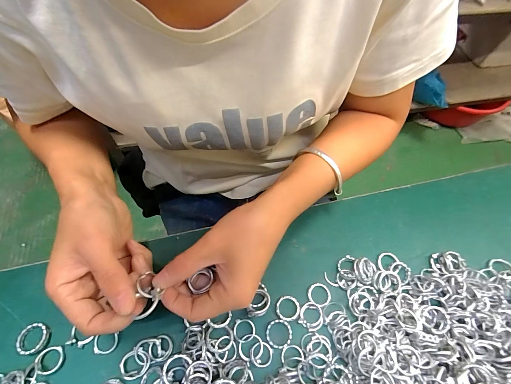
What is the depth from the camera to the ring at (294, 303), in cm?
25.9
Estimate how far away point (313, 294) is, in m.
0.267
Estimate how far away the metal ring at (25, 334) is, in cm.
23.1
